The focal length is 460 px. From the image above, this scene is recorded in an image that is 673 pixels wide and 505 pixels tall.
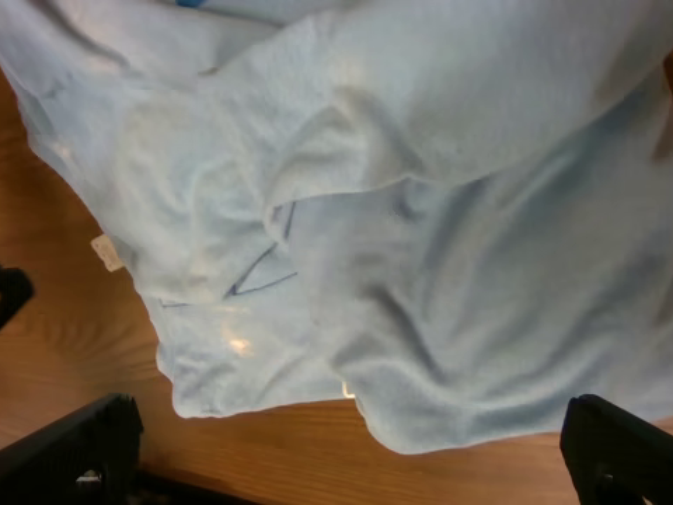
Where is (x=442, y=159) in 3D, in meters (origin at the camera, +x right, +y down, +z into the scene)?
(0.040, -0.035, 0.172)

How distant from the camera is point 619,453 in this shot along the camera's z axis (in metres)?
0.075

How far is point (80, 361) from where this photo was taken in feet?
1.487

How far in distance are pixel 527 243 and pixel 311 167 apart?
9.3cm

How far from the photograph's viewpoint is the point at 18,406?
2.003 feet

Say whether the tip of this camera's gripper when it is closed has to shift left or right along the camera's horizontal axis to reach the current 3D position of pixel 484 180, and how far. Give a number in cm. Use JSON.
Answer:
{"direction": "right", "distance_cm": 5.4}

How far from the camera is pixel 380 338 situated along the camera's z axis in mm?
205

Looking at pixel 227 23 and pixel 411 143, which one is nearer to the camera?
pixel 411 143

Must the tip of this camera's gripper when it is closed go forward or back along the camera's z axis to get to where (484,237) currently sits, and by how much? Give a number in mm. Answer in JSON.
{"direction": "forward", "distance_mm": 84}

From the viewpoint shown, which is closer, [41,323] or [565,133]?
[565,133]

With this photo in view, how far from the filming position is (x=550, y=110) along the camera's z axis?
14.8 centimetres

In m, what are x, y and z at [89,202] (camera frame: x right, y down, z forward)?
(-0.165, -0.033, 0.308)

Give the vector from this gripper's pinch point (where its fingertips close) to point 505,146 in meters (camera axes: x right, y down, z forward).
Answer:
(0.057, -0.072, 0.064)

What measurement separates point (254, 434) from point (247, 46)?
0.292 meters

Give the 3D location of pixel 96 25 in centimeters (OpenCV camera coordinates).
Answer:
(-12.4, -11.7, 23.6)

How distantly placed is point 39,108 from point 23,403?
0.475 meters

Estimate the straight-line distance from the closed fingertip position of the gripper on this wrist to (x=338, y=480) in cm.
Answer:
28.4

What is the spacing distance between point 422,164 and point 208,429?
327 mm

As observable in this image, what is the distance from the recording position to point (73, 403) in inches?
20.27

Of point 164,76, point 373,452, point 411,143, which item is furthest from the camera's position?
point 373,452

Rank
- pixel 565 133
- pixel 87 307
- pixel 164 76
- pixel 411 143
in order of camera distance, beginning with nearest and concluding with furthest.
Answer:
pixel 565 133 → pixel 411 143 → pixel 164 76 → pixel 87 307

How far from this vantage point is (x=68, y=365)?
47.1 cm

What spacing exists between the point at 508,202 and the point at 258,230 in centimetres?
13.1

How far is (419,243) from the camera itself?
7.48 inches

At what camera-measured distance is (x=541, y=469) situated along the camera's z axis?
246 millimetres

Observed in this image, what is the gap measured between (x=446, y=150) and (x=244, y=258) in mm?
137

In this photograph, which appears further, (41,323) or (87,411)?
(41,323)
